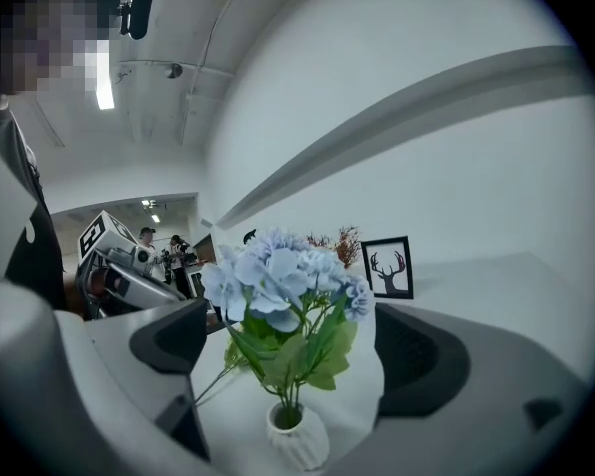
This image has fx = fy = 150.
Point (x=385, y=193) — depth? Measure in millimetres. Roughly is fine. 667 millimeters
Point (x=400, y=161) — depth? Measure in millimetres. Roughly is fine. 582 millimeters
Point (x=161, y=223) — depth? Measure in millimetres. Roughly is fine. 3459 millimeters
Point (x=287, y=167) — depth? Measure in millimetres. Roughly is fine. 973 millimeters
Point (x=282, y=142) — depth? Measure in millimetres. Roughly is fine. 897 millimeters
